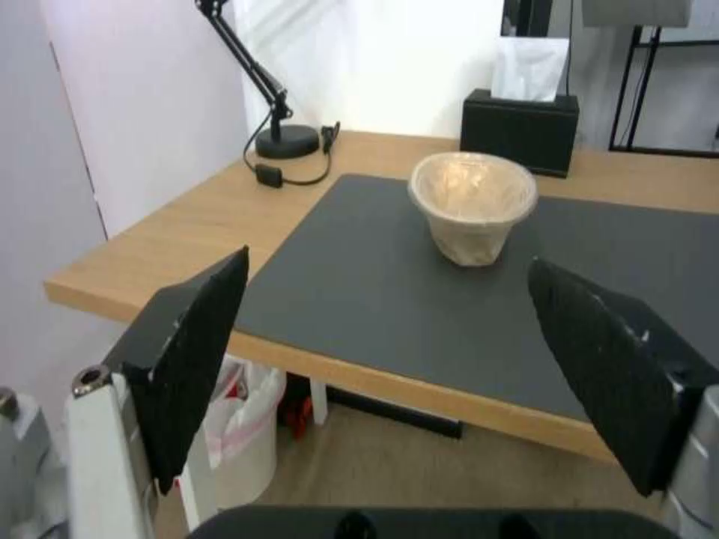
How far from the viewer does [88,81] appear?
83.4 cm

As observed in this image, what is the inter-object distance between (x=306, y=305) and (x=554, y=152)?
1.698 ft

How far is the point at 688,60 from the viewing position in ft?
7.285

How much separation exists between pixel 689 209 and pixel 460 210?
0.374 m

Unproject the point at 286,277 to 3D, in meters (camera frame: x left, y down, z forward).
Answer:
(0.090, 0.005, 0.455)

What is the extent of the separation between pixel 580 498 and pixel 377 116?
1013 millimetres

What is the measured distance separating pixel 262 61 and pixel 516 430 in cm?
95.3

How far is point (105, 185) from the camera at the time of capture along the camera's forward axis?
3.008 ft

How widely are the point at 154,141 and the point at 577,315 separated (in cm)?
107.2

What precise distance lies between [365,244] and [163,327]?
0.422m

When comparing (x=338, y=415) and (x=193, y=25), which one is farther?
(x=338, y=415)

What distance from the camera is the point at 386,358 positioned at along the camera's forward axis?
35.1cm

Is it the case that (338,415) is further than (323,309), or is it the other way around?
(338,415)

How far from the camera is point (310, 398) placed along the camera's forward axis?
4.175 feet

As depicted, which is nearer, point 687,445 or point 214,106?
point 687,445

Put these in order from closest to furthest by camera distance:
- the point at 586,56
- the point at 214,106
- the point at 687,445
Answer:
the point at 687,445 → the point at 214,106 → the point at 586,56

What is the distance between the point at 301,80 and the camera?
38.14 inches

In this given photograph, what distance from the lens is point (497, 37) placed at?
2.575 ft

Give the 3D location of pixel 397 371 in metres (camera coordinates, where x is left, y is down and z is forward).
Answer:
(-0.036, 0.069, 0.339)

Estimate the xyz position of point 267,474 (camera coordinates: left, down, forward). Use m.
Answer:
(0.275, 0.457, 1.090)

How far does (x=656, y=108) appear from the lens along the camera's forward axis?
93.13 inches

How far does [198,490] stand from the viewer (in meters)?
0.663

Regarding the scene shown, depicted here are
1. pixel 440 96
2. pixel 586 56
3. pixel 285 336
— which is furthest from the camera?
pixel 586 56
